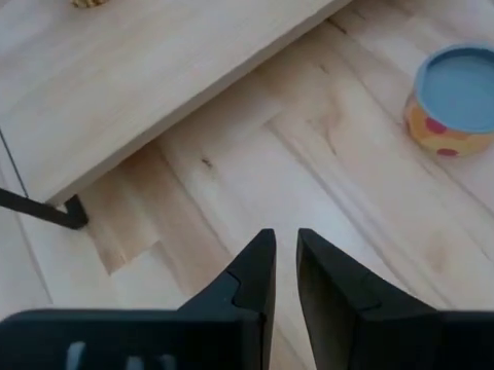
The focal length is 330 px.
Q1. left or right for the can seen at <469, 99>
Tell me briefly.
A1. With the gripper as reference, the can seen at <469, 99> sits to the right.

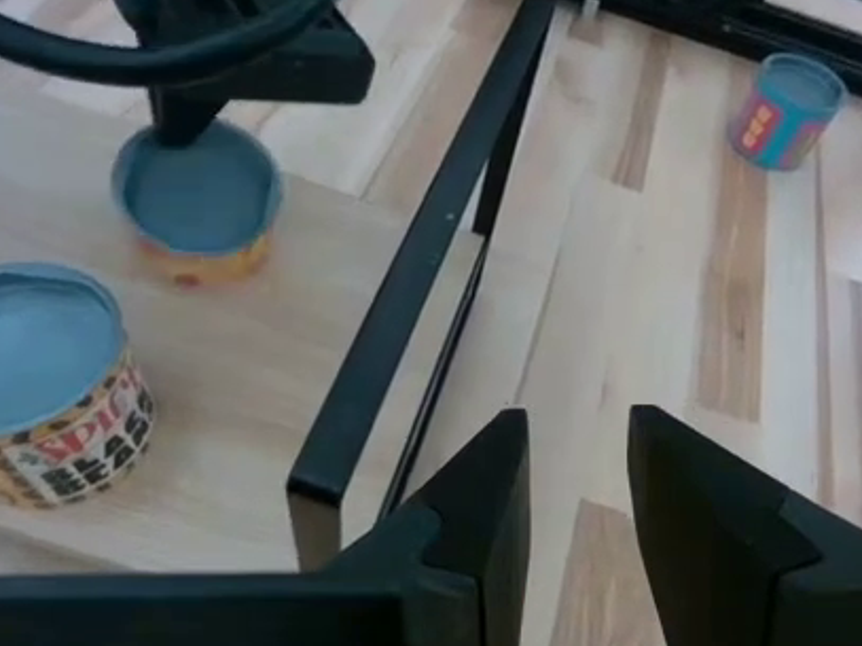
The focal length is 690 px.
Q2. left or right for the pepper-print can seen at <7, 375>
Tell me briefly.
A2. With the gripper as reference, the pepper-print can seen at <7, 375> sits to the left.

